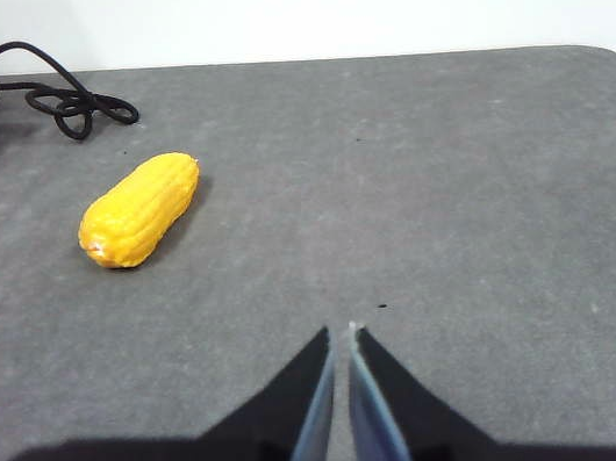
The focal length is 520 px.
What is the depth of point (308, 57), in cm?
74.3
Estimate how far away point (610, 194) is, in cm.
41.4
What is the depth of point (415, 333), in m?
0.295
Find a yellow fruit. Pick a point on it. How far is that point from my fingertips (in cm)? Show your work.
Where the fingertips would meet: at (347, 338), depth ~ 13.4 cm
Yellow fruit: at (122, 227), depth ~ 33.2 cm
Ahead = object depth - fingertip depth = 33.2 - 13.4 = 19.8 cm
Right of the fingertips ~ -14.2 cm
Down from the fingertips ~ -3.2 cm
Distance = sqrt(ahead**2 + right**2 + down**2) = sqrt(19.8**2 + (-14.2)**2 + (-3.2)**2) = 24.6 cm
